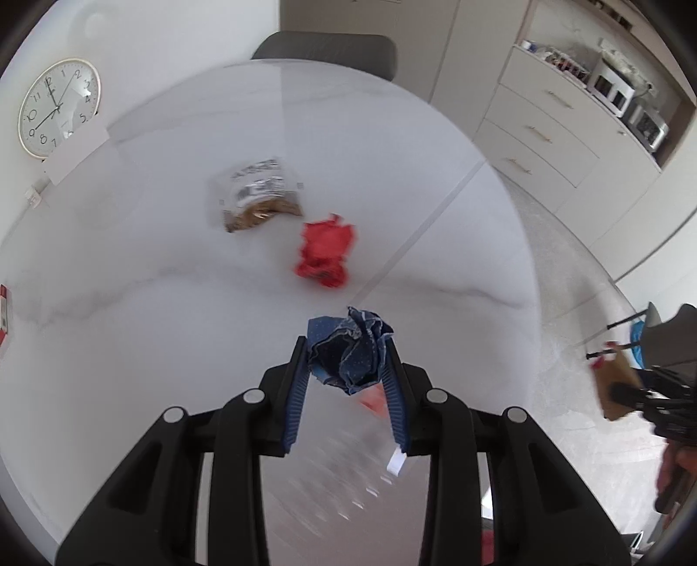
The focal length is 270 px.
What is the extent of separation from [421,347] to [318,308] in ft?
0.356

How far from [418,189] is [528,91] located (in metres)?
1.578

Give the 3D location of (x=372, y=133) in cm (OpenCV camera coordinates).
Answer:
(5.0, -25.2, 39.8)

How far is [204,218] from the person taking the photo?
295mm

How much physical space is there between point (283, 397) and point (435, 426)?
0.047m

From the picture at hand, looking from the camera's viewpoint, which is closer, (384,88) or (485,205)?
(485,205)

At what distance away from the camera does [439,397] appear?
0.241 feet

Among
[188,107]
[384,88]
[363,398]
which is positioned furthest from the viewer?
[384,88]

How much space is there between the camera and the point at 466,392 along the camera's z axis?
0.759ft

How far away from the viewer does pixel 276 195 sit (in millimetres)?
288

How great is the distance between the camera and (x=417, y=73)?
140.0 centimetres

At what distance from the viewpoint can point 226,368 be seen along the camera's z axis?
8.82 inches

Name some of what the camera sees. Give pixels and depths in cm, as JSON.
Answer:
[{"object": "white oval table", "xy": [131, 348], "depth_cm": 21.6}, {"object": "snack wrapper", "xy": [257, 194], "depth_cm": 27.6}, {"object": "crumpled blue wad", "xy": [349, 353], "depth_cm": 10.5}, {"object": "crumpled red paper", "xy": [326, 254], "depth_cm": 23.7}]

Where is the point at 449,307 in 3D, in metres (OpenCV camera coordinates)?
(0.114, 0.026, 0.271)

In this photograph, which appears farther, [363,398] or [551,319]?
[551,319]

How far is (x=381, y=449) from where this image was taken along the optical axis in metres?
0.205

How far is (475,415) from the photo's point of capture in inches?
2.75

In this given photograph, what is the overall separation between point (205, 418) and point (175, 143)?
0.493 meters
